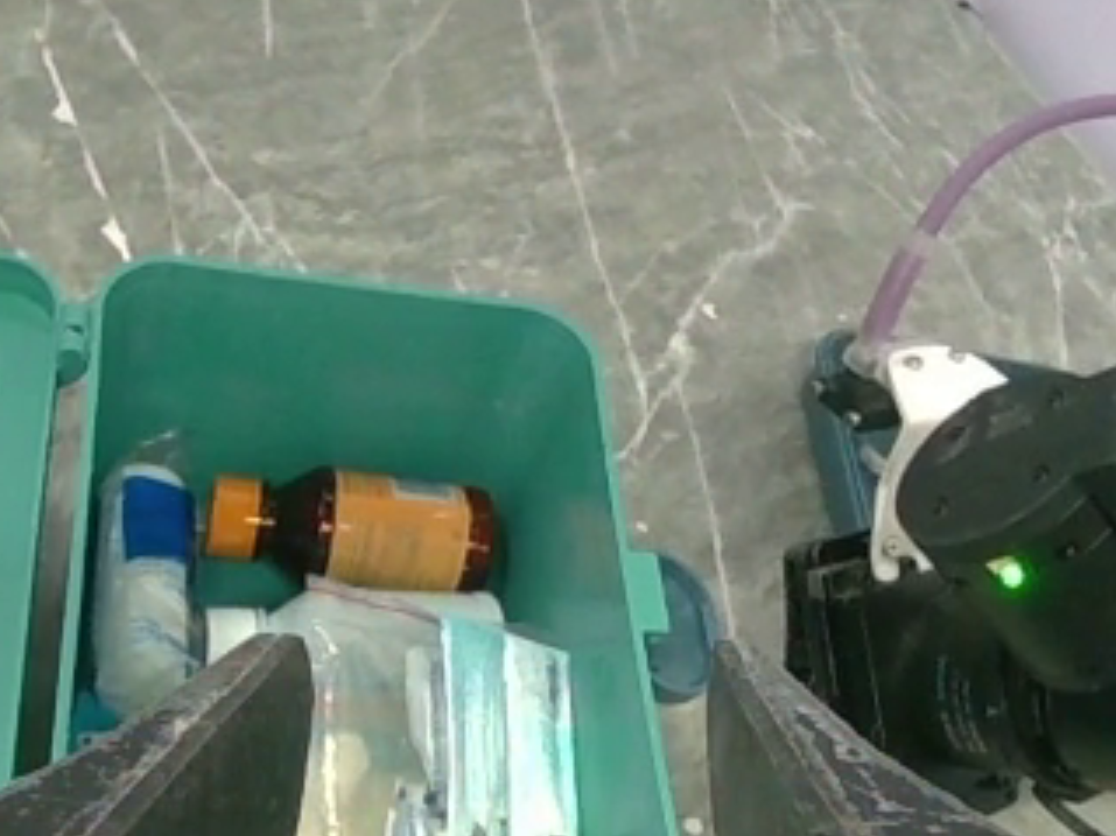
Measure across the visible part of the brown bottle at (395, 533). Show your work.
Actual span: about 10.1 cm
Opposite edges: (210, 507), (498, 548)
Span in pixels = sqrt((498 - 210)^2 + (548 - 507)^2) = 291 px
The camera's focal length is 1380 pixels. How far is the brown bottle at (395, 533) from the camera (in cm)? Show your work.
Distance from the camera = focal length * actual span / span in pixels = 1380 * 10.1 / 291 = 47.9 cm
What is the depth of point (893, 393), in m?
0.425
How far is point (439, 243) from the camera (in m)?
0.631
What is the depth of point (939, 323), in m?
0.717
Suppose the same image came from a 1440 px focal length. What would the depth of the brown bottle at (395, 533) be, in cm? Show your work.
Distance from the camera = focal length * actual span / span in pixels = 1440 * 10.1 / 291 = 50.0 cm
